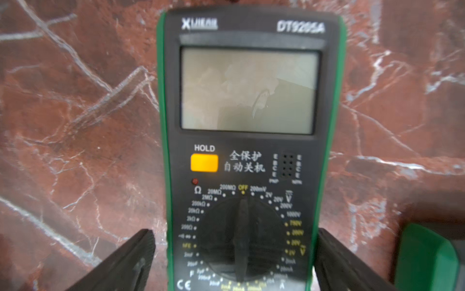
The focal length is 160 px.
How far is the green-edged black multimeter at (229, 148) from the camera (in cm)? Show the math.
Actual size ≈ 7.9 cm
Edges: (163, 148), (329, 148)
Size in pixels = 329 - 163 = 166 px
Depth = focal length × actual size / size in pixels = 160 × 7.9 / 166 = 7.6 cm
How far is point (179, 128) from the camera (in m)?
0.077
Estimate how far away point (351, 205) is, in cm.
10.6
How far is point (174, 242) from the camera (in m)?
0.084
